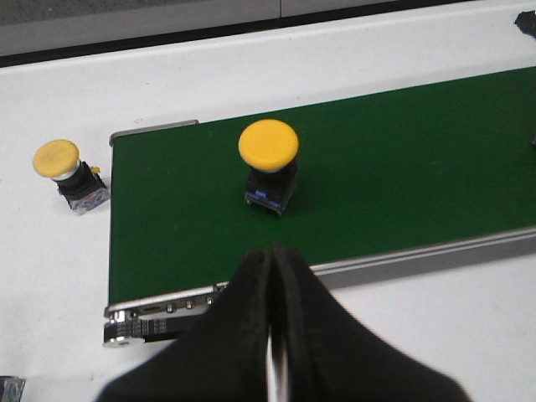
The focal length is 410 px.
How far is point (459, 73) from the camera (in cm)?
47.2
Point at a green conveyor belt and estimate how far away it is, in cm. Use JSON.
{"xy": [427, 165], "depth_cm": 33.5}
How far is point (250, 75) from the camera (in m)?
0.488
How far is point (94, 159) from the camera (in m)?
0.437
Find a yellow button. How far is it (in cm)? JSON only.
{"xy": [269, 142], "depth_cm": 26.1}
